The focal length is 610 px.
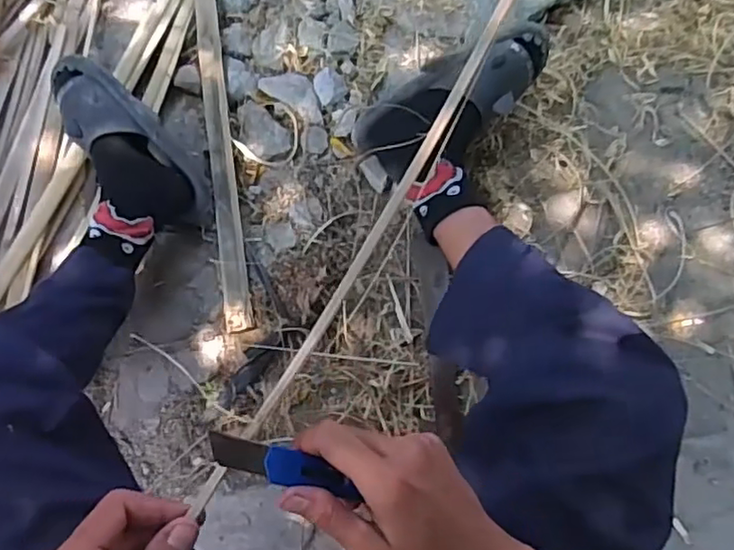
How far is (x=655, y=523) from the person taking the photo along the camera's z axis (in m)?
0.56

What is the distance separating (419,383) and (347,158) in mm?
371

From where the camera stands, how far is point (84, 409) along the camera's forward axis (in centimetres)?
65.4

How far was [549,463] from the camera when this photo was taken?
1.860 feet

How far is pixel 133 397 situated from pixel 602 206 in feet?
2.56

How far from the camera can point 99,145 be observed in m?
0.86

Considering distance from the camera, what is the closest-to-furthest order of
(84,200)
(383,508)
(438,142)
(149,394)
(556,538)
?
(383,508)
(438,142)
(556,538)
(149,394)
(84,200)

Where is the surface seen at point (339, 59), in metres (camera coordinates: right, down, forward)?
(-0.048, -0.355, 1.038)

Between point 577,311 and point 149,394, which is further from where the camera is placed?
point 149,394

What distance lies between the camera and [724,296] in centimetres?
96.3

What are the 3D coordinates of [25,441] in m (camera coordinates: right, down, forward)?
(-0.340, 0.166, 0.579)

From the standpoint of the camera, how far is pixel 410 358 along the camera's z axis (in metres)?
0.89

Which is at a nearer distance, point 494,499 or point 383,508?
point 383,508

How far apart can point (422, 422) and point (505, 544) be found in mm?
491

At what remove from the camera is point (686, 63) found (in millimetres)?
1082

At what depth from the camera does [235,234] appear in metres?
0.92

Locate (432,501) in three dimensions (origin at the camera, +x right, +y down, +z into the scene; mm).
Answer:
(38, 133, 355)

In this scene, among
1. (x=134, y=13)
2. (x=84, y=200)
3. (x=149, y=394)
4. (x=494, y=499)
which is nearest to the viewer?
(x=494, y=499)

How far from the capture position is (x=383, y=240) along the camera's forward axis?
37.60 inches

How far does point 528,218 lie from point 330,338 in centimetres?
36.8

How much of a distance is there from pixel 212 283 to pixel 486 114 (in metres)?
0.47

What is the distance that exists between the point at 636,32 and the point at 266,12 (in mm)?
623

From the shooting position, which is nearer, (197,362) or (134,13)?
(197,362)
